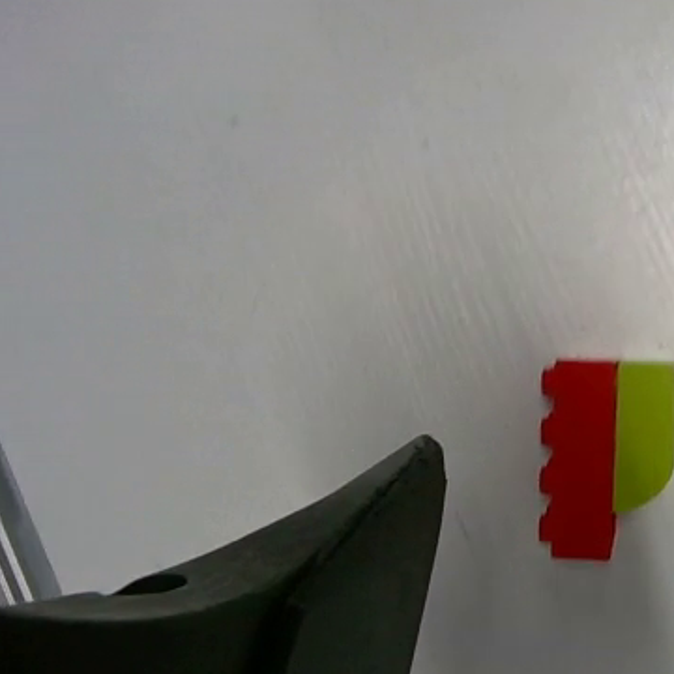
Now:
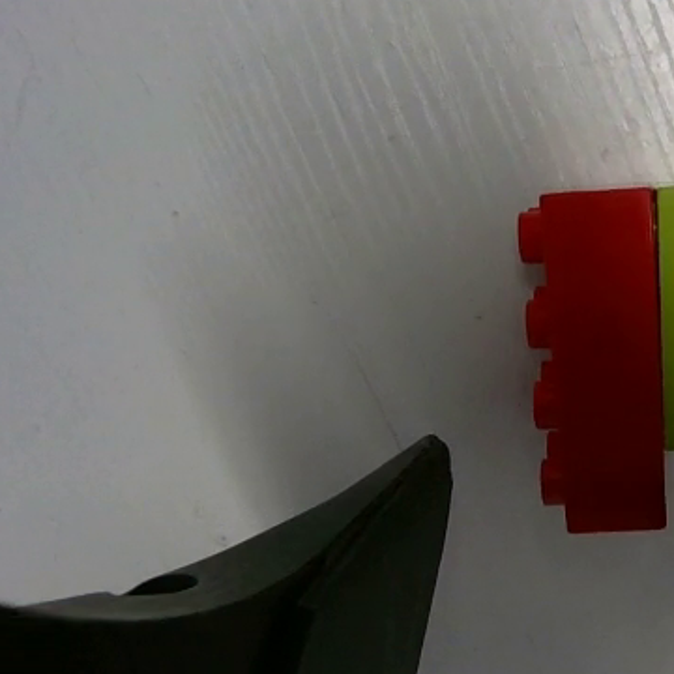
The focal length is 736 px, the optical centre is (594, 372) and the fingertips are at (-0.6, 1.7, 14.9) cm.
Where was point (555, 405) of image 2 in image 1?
[552, 479]
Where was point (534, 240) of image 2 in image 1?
[549, 383]
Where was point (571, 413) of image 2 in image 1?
[561, 484]
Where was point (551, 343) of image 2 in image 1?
[553, 443]
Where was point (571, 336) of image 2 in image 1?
[565, 439]
